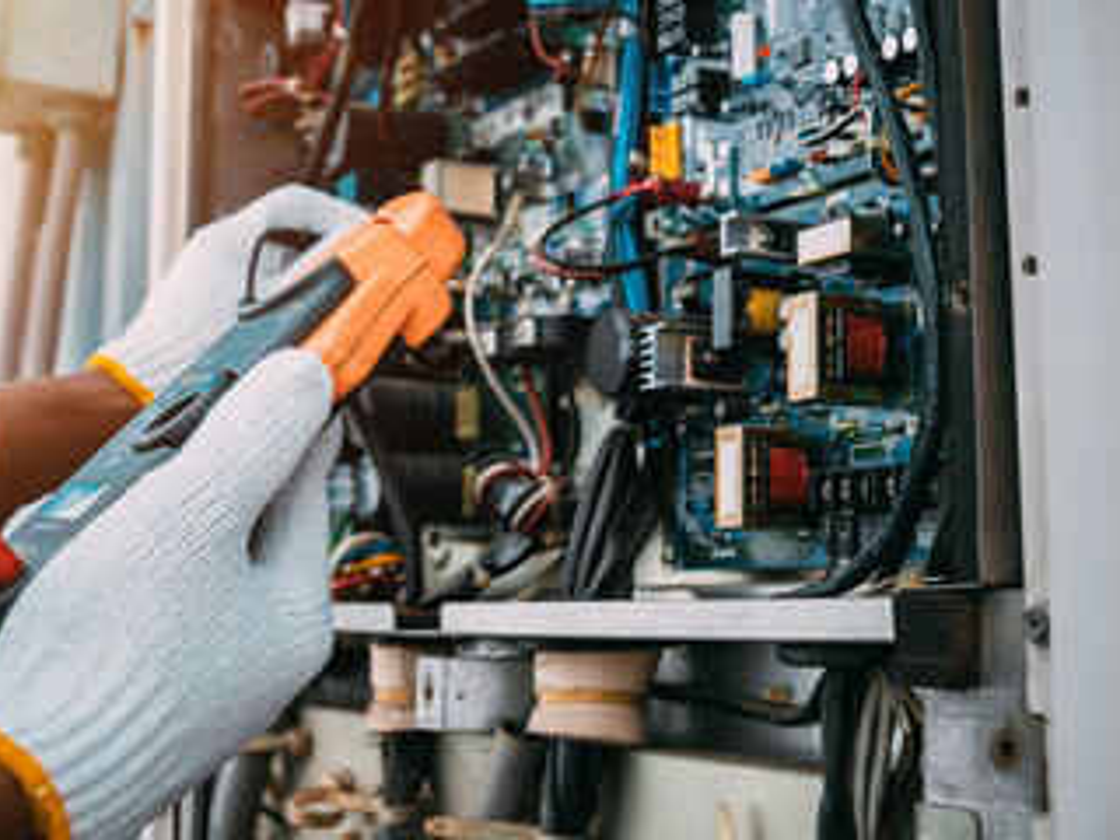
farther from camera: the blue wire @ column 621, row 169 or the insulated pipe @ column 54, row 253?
The insulated pipe.
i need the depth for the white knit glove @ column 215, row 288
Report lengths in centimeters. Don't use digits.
One hundred four centimetres.
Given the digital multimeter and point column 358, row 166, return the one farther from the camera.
Point column 358, row 166.
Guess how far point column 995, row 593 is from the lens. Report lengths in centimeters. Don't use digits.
Seventy-five centimetres.
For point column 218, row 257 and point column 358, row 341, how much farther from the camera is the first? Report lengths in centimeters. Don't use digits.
Fourteen centimetres.
